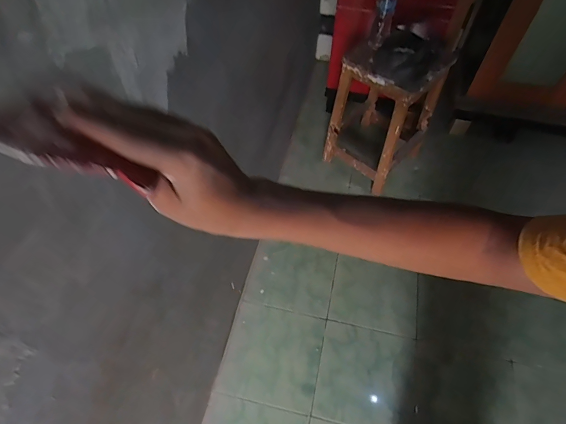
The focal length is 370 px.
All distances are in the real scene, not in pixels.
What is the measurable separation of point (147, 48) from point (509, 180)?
1.660 m

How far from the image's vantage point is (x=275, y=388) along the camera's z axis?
44.02 inches

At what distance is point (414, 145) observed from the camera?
5.016 feet

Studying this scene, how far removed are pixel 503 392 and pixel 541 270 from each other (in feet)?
3.578

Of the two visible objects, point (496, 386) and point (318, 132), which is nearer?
point (496, 386)

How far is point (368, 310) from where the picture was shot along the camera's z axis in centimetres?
123.8

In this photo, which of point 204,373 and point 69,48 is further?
point 204,373

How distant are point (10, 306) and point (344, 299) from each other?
1.042 meters

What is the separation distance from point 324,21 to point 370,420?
175.6 centimetres

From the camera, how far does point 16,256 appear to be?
0.327m

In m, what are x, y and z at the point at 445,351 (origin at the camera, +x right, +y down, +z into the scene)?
(0.526, 0.453, 1.198)

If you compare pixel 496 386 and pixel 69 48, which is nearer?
pixel 69 48

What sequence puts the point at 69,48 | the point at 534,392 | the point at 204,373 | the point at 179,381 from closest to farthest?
the point at 69,48
the point at 179,381
the point at 204,373
the point at 534,392

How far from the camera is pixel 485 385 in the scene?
114.6 cm

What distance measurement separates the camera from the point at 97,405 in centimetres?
51.0

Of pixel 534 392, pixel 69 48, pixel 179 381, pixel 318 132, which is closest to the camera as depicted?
pixel 69 48

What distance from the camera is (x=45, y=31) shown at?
30.9cm

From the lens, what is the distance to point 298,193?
351 mm

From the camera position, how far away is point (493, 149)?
158.9 centimetres

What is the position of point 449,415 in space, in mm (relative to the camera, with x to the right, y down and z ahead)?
(497, 607, 1102)

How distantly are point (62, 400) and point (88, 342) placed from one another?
0.067m

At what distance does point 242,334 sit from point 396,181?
0.883 m

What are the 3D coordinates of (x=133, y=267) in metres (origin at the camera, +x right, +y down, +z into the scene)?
(-0.228, 0.084, 0.564)
